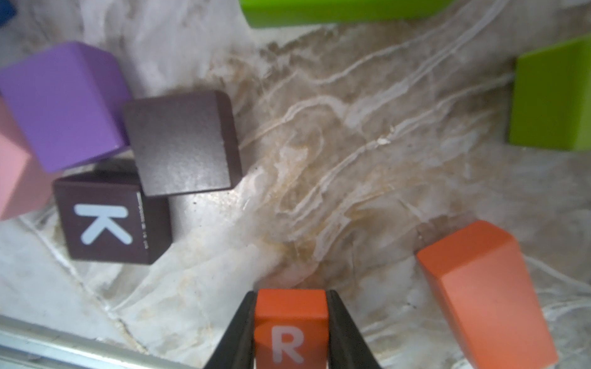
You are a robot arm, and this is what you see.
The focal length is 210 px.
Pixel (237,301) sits 98 millimeters from the camera.
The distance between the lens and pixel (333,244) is 90 millimeters.
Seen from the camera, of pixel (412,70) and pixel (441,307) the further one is pixel (441,307).
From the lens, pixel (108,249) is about 74 millimeters away.
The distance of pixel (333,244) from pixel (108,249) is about 84 millimeters.
